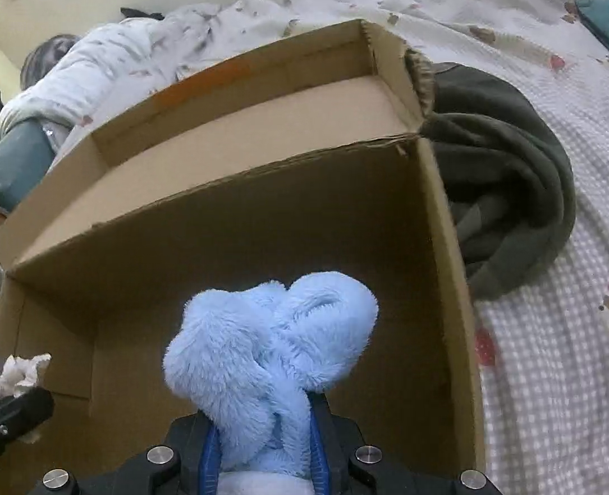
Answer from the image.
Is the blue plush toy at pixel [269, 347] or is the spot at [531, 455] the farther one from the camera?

The spot at [531, 455].

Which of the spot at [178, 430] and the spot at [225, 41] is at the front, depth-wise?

The spot at [178, 430].

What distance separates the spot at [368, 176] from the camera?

5.3 in.

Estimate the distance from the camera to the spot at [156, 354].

9.1 in.

